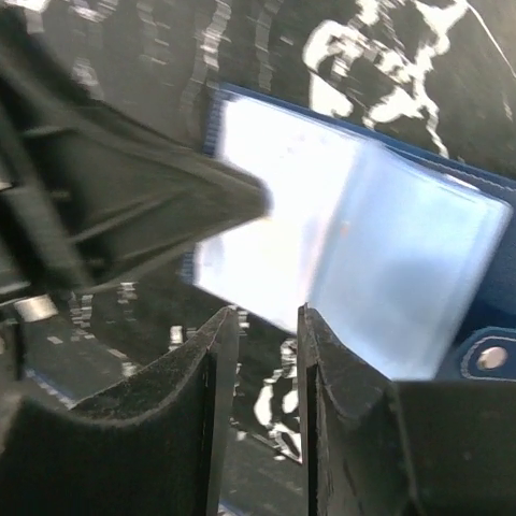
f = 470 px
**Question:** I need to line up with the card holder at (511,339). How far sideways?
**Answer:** Right: 0.085 m

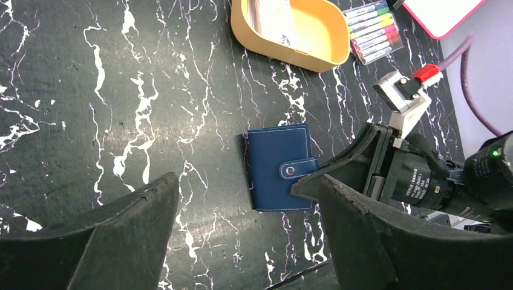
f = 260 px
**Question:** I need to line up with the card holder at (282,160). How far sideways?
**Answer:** Right: 0.039 m

